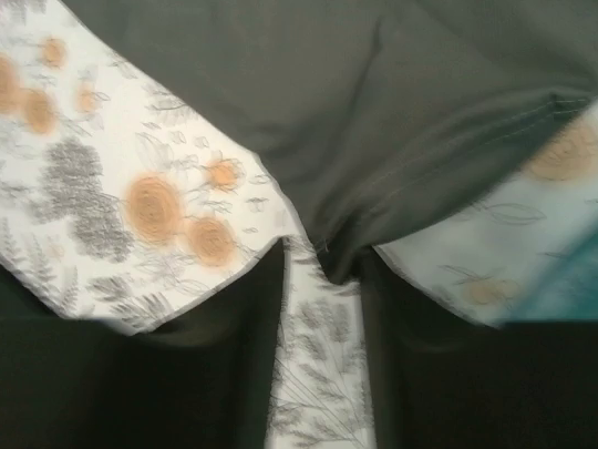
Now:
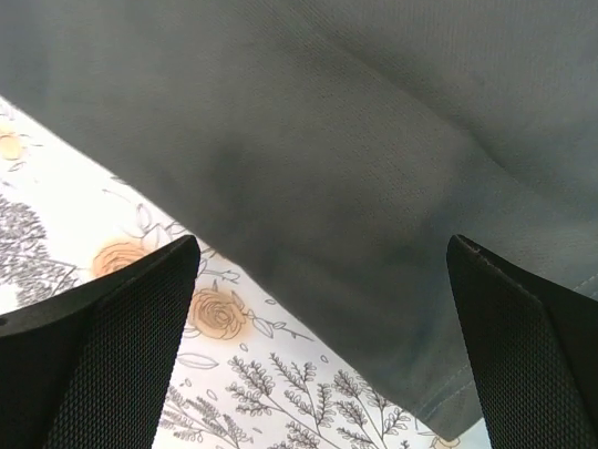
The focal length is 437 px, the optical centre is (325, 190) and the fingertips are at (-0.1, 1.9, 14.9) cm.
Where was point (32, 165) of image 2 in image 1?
[101, 116]
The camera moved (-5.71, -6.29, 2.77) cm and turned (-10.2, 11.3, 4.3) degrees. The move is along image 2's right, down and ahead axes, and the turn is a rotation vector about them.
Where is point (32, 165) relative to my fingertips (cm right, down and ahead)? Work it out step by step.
Same point in image 1: (101, 116)
Lens distortion: small
Corrected for the turn = (101, 116) rotated by (10.2, -11.3, -4.3) degrees = (-47, 40)
Parallax in y = 40 - 165 = -125 px
Pixels from centre = 40 - 190 = -150 px
Depth = (focal length × move down - pixels from centre × move ahead) / parallax = (437 × (-6.29) - (-150) × 2.77) / (-125) = (-2748.73 - (-415.5)) / (-125) = -2333.23 / (-125) = 18.7 cm
Right of the camera ≈ -12.8 cm
Down from the camera ≈ -1.0 cm
Offset = (right, down, depth) - fingertips = (-12.8, -1.0, 18.7) - (-0.1, 1.9, 14.9) = (-12.7, -2.9, 3.8) cm
Between the fingers? no
